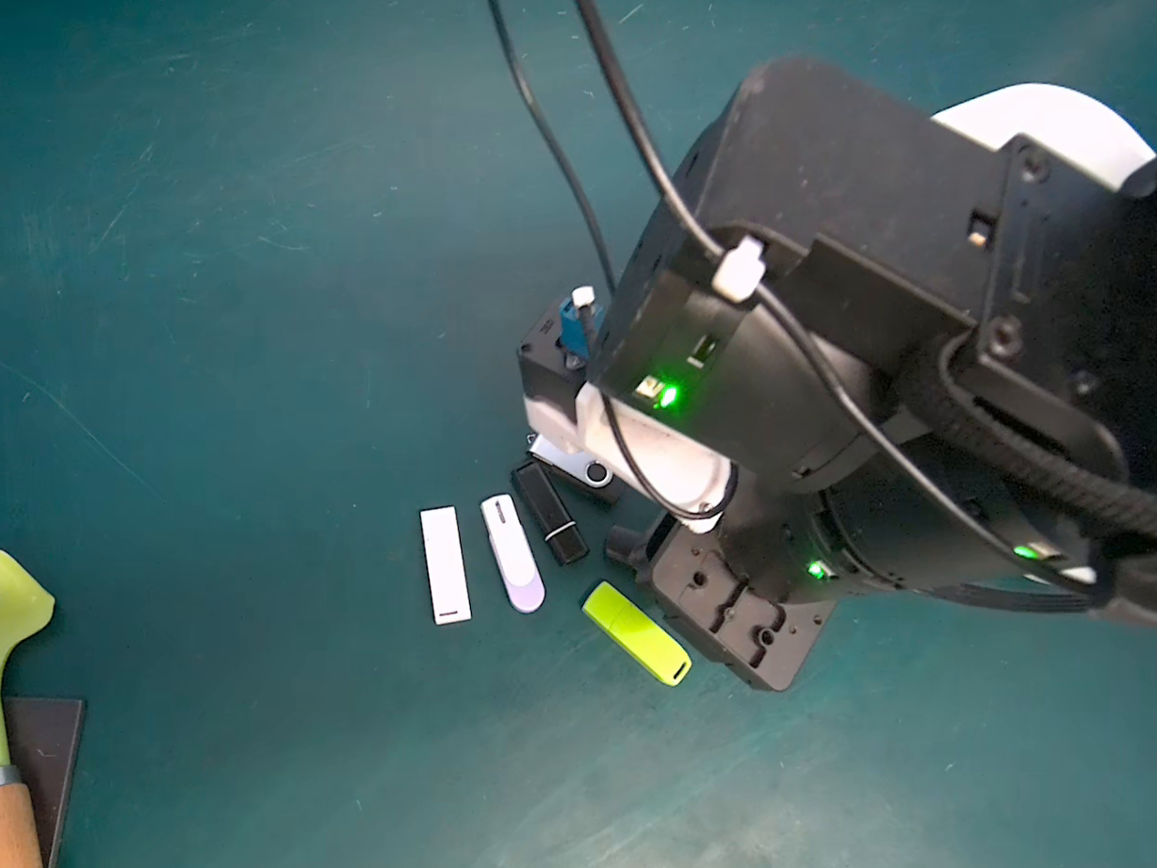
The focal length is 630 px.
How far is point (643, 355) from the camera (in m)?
0.132
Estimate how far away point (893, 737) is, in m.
0.306
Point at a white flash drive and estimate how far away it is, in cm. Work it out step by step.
Position in the image: (510, 546)
Opposite edges: (493, 497), (533, 610)
Apparent size = √((533 - 493)² + (610 - 497)²) = 120 px
Physical size ≈ 5.8 cm
Distance = focal length · physical size / apparent size = 630 · 5.8 / 120 = 30.4 cm
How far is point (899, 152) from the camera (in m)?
0.106
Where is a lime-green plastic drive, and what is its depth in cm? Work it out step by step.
Position in the image: (611, 608)
Opposite edges: (591, 593), (683, 675)
Apparent size = √((683 - 591)² + (675 - 593)²) = 123 px
Physical size ≈ 5.7 cm
Distance = focal length · physical size / apparent size = 630 · 5.7 / 123 = 29.2 cm
